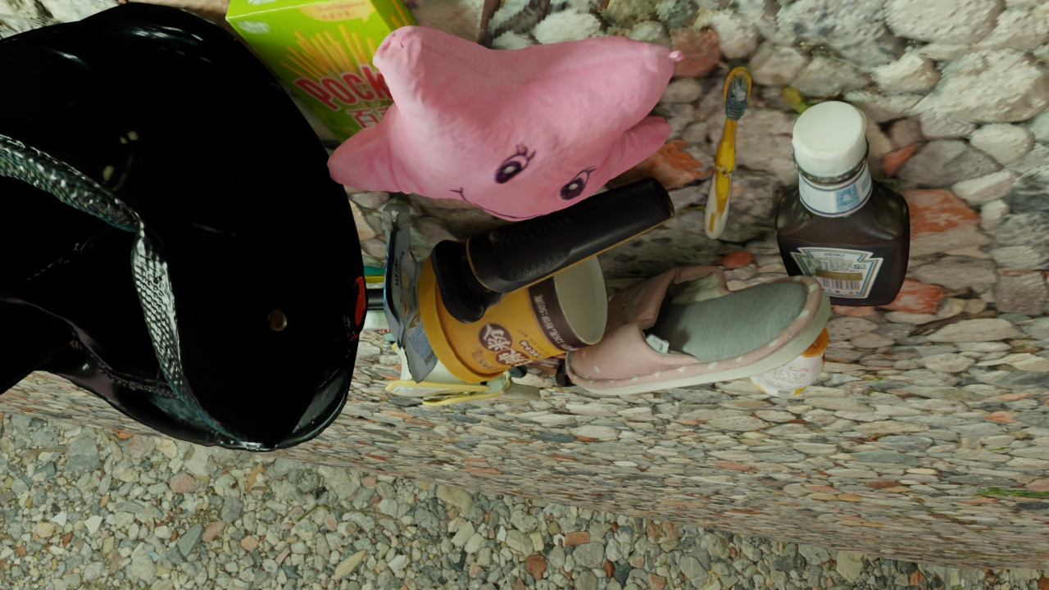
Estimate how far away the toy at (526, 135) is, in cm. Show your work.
Opposite edges: (345, 140), (653, 153)
Physical size across the line of sight: about 15.8 cm
Size in pixels = sqrt((653 - 345)^2 + (153 - 140)^2) = 308 px
Focal length: about 750 px
Distance = focal length * physical size / size in pixels = 750 * 15.8 / 308 = 38.5 cm
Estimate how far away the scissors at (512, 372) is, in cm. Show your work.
Opposite edges: (384, 338), (526, 374)
Physical size across the line of sight: about 17.4 cm
Size in pixels = sqrt((526 - 384)^2 + (374 - 338)^2) = 146 px
Distance = focal length * physical size / size in pixels = 750 * 17.4 / 146 = 89.4 cm
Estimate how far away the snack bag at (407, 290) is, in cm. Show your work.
Opposite edges: (387, 203), (421, 382)
Physical size across the line of sight: about 15.3 cm
Size in pixels = sqrt((421 - 387)^2 + (382 - 203)^2) = 182 px
Distance = focal length * physical size / size in pixels = 750 * 15.3 / 182 = 63.0 cm
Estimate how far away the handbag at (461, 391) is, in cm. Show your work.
Opposite edges: (400, 363), (540, 398)
Physical size across the line of sight: about 15.9 cm
Size in pixels = sqrt((540 - 400)^2 + (398 - 363)^2) = 144 px
Distance = focal length * physical size / size in pixels = 750 * 15.9 / 144 = 82.8 cm
